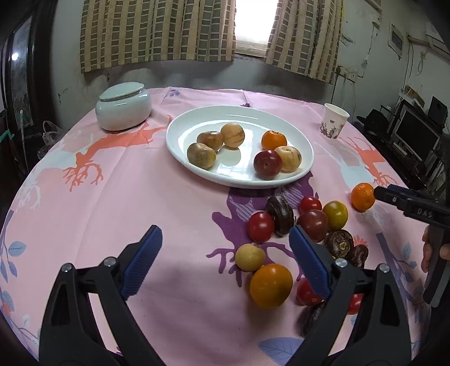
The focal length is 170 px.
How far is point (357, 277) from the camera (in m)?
0.053
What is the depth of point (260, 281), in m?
0.122
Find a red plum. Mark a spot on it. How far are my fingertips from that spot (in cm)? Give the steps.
Where the fingertips would meet: at (224, 223), depth ~ 13.1 cm
Red plum: at (267, 164), depth ~ 22.0 cm
Ahead = object depth - fingertip depth = 22.0 - 13.1 = 8.9 cm
Right of the fingertips ~ 5.6 cm
Down from the fingertips ~ -5.3 cm
Total distance = sqrt(ahead**2 + right**2 + down**2) = sqrt(8.9**2 + 5.6**2 + (-5.3)**2) = 11.8 cm
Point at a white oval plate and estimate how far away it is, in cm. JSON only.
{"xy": [180, 127], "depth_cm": 30.1}
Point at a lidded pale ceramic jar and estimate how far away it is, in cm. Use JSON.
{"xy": [122, 108], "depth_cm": 28.2}
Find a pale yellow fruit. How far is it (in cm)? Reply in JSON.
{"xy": [249, 257], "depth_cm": 14.3}
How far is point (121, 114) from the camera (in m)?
0.287
